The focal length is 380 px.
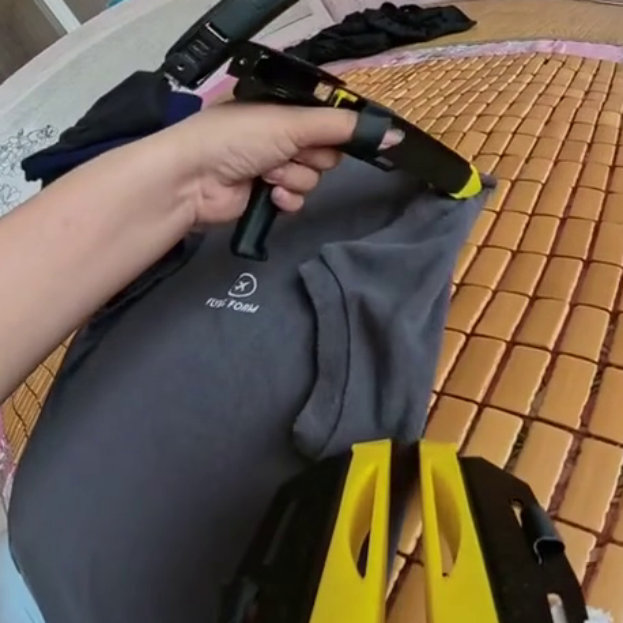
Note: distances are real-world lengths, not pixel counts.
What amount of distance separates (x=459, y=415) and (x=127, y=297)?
0.351 m

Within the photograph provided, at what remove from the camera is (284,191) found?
0.237 metres

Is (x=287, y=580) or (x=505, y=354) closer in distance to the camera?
(x=287, y=580)

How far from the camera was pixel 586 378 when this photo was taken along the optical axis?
0.457 feet

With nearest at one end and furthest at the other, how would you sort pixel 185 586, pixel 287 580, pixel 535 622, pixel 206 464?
pixel 535 622, pixel 287 580, pixel 185 586, pixel 206 464

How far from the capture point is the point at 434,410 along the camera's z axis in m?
0.172

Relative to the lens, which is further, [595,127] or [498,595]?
[595,127]

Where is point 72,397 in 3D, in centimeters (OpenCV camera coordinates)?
(-24.6, 6.7, 35.4)

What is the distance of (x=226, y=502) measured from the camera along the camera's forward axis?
0.189 m

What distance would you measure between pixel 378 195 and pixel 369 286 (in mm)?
119

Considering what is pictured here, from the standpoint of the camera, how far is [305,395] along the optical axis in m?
0.210

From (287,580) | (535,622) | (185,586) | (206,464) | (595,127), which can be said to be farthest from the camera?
(595,127)

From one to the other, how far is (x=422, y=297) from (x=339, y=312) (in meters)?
0.050

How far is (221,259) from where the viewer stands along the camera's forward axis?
0.363 meters

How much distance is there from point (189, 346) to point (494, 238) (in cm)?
22.9

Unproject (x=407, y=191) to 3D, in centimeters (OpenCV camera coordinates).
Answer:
(7.2, -10.1, 30.7)

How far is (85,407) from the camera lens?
32.9cm

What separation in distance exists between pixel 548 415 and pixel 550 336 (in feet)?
0.151

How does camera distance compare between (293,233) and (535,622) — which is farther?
(293,233)

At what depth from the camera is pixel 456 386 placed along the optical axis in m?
0.174

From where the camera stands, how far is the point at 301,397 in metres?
0.210

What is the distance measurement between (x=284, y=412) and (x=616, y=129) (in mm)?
365

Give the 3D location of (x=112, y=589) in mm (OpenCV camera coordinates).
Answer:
(-144, 163, 193)
